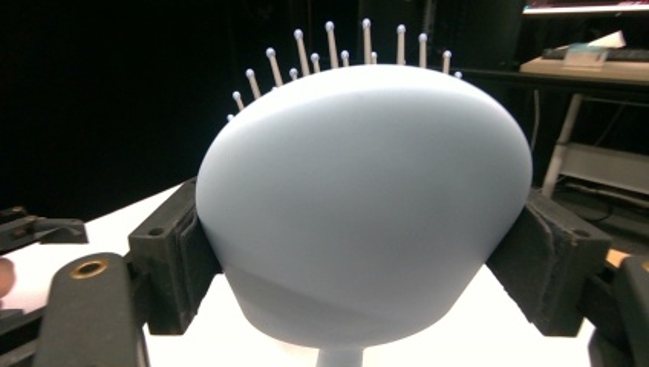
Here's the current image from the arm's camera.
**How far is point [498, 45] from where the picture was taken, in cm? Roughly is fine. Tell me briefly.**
Depth: 139 cm.

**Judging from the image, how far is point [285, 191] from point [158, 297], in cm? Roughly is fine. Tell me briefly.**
They're about 4 cm apart.

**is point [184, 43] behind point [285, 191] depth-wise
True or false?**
True

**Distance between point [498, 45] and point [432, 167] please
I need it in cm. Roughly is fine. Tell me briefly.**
About 161 cm apart.

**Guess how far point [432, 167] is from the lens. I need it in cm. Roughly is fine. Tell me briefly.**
It's about 6 cm away.

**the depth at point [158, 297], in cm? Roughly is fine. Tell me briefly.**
Maybe 7 cm.

